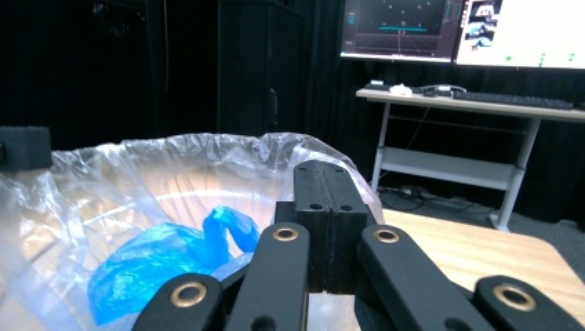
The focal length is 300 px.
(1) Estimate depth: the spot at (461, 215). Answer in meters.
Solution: 1.80m
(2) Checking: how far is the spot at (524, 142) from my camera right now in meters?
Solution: 1.51m
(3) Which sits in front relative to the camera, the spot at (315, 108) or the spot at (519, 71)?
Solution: the spot at (519, 71)
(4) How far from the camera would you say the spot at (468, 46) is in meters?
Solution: 1.56m
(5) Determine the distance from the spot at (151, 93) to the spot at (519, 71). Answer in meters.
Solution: 1.92m
